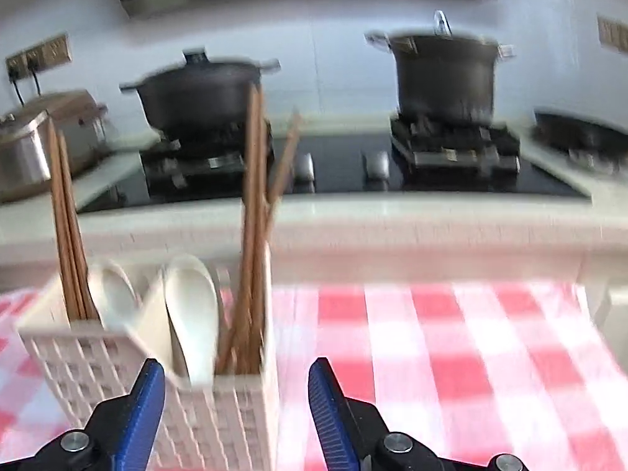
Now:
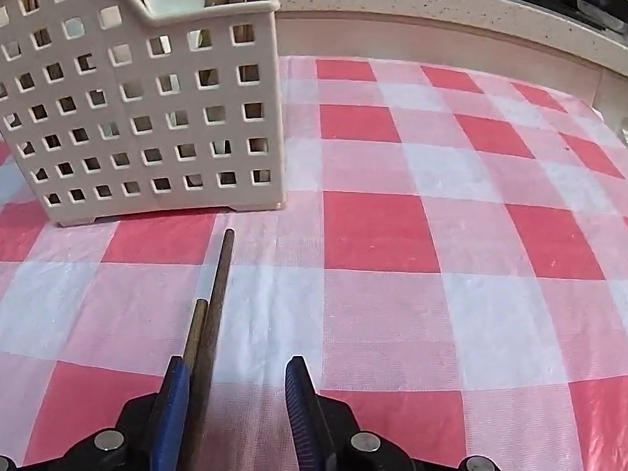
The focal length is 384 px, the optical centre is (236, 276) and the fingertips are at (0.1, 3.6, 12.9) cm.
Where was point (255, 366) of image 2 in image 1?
out of view
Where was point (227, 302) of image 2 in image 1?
out of view
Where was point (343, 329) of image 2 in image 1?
out of view
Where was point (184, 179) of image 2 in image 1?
[202, 460]
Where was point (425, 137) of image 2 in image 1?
[398, 396]
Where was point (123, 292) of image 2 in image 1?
out of view
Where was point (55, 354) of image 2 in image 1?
out of view
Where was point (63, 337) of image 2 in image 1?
out of view
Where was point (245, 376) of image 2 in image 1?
out of view
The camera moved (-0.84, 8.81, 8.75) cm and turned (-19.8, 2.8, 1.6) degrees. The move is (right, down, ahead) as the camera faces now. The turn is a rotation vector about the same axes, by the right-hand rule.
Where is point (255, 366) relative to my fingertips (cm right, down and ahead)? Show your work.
Match in image 1: out of view, so can't triangulate
Depth ≈ 14.5 cm
Right of the camera = (x - centre x) * depth / focal length = (255 - 236) * 14.5 / 384 = 0.7 cm
Down from the camera = (y - centre y) * depth / focal length = (366 - 276) * 14.5 / 384 = 3.4 cm
Offset = (right, down, depth) - fingertips = (0.7, 3.4, 14.5) - (0.1, 3.6, 12.9) = (0.6, -0.2, 1.6) cm
Between the fingers? no
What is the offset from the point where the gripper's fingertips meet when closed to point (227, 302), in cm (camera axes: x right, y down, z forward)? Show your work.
Match in image 1: out of view, so can't triangulate
Depth ≈ 16.6 cm
Right of the camera = (x - centre x) * depth / focal length = (227 - 236) * 16.6 / 384 = -0.4 cm
Down from the camera = (y - centre y) * depth / focal length = (302 - 276) * 16.6 / 384 = 1.1 cm
Offset = (right, down, depth) - fingertips = (-0.4, 1.1, 16.6) - (0.1, 3.6, 12.9) = (-0.5, -2.5, 3.7) cm
Between the fingers? no
